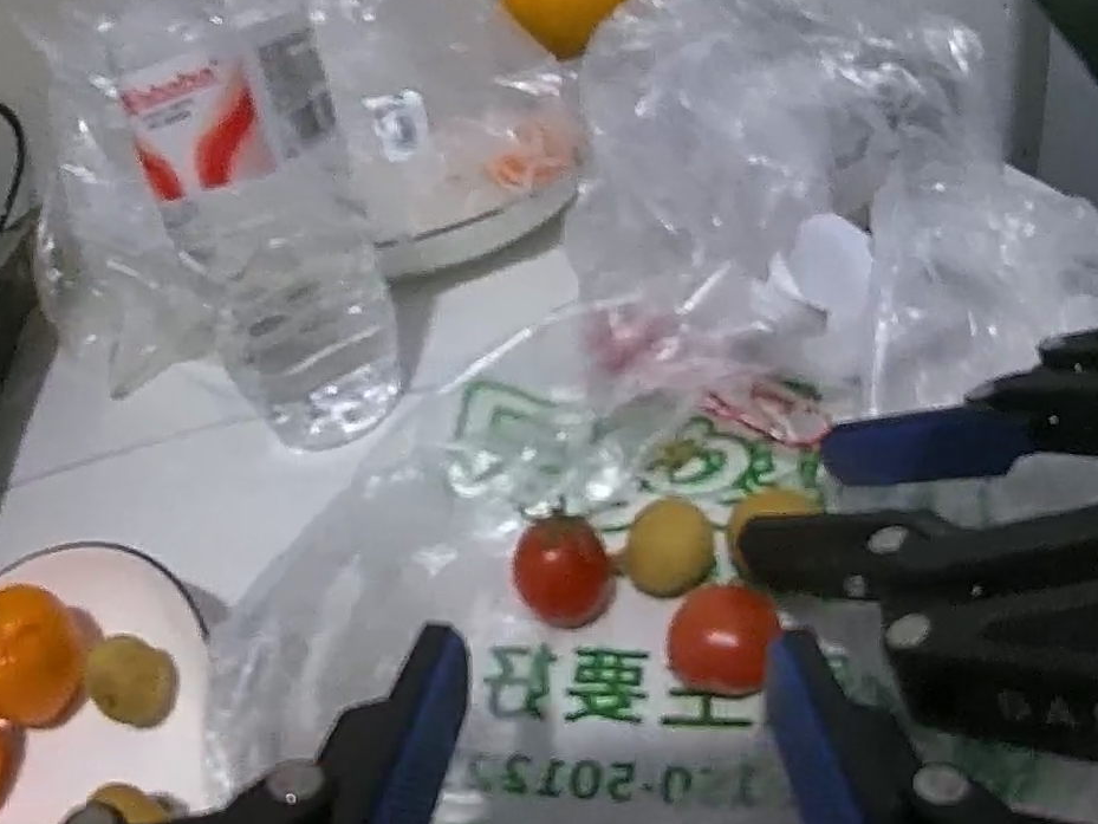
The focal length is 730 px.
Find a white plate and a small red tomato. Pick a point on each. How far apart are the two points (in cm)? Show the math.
White plate: at (106, 584), depth ≈ 19.0 cm
Small red tomato: at (723, 631), depth ≈ 16.2 cm
Offset across the image ≈ 18.8 cm
Depth offset = 19.0 - 16.2 = 2.8 cm
Distance = √(offset across the image² + depth offset²) = √(18.8² + 2.8²) = 19.0 cm
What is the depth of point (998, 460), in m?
0.155
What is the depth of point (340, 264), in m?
0.230
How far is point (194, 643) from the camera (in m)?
0.167
